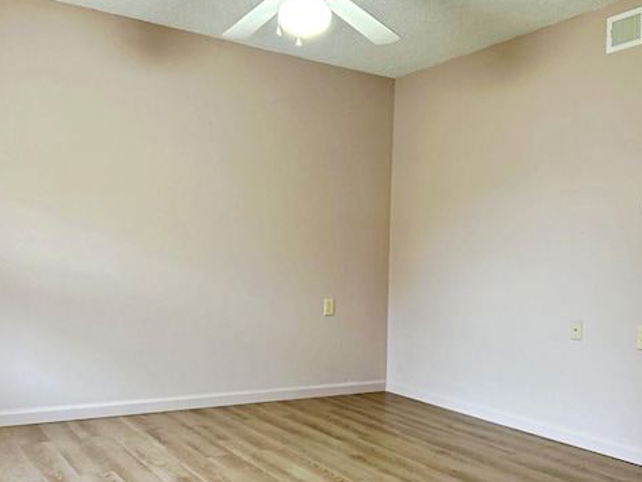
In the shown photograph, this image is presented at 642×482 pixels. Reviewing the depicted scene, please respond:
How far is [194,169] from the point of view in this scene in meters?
3.88

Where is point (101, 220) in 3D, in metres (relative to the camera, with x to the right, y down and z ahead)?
(-1.26, -0.12, 3.55)

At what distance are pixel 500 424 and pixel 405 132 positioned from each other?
6.98 ft

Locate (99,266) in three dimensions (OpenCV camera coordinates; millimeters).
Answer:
(-1269, 148, 3540)

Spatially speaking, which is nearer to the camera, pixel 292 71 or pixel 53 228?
pixel 53 228

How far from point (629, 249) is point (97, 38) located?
3083 mm

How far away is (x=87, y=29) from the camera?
353 cm

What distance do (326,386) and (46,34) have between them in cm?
280

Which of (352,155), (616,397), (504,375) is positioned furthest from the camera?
(352,155)

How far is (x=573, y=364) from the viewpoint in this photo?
337cm

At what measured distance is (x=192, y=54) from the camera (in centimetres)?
388

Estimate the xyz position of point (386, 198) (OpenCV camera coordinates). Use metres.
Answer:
(0.48, -0.31, 4.68)

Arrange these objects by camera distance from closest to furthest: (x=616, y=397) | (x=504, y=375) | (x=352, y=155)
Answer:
1. (x=616, y=397)
2. (x=504, y=375)
3. (x=352, y=155)

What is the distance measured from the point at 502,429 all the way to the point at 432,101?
222 cm

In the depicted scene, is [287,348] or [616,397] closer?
[616,397]

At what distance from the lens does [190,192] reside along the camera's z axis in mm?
3861

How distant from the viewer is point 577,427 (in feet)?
10.9

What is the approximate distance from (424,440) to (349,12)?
2169mm

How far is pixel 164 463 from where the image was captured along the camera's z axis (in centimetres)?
276

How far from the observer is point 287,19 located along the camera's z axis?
2.54 m

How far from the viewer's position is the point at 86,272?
11.5 ft

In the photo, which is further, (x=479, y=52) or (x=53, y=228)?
(x=479, y=52)

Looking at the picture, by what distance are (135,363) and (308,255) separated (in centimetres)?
136
